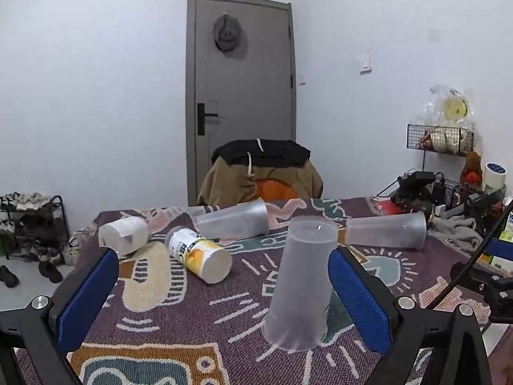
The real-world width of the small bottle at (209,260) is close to six centimetres.
